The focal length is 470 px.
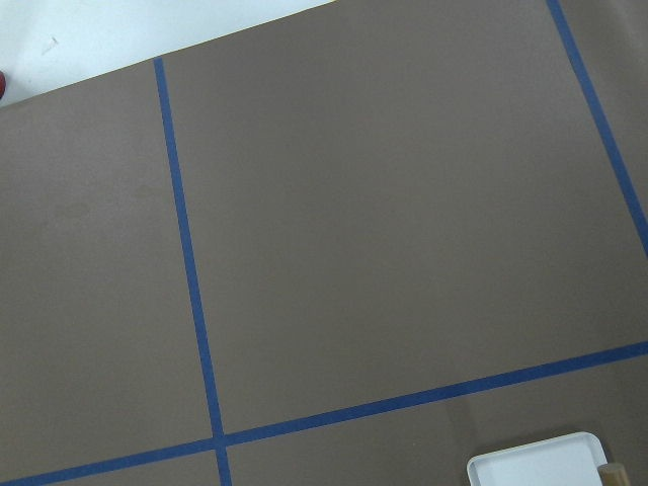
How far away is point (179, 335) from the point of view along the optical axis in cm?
44.6

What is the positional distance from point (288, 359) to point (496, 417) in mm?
183

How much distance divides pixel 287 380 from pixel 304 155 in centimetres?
21.3

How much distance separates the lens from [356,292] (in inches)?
16.84

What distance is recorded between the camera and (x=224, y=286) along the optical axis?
449mm

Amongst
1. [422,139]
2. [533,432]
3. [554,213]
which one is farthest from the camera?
[422,139]

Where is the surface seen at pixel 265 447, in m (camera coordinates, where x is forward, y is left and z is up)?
(0.413, 0.052, -0.177)

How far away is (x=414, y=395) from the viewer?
403mm

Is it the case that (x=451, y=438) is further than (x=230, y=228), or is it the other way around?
(x=230, y=228)

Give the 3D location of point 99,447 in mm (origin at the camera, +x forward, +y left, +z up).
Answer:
(437, 209, -187)

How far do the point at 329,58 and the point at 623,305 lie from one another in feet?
1.159

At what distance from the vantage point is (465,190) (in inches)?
16.95

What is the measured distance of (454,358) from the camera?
1.323 feet

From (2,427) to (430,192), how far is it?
0.471 metres

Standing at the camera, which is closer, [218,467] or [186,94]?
[218,467]

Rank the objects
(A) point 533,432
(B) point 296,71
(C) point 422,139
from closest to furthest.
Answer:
1. (A) point 533,432
2. (C) point 422,139
3. (B) point 296,71

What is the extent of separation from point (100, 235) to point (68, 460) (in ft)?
0.707

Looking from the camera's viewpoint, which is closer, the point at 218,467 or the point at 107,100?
the point at 218,467

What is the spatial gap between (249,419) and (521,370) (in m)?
0.239

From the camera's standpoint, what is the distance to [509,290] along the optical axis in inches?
16.03

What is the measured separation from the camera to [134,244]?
1.549ft

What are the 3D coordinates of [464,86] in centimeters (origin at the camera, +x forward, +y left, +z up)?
(45.0, -13.4, 15.2)

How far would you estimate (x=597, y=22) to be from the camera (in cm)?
44.2
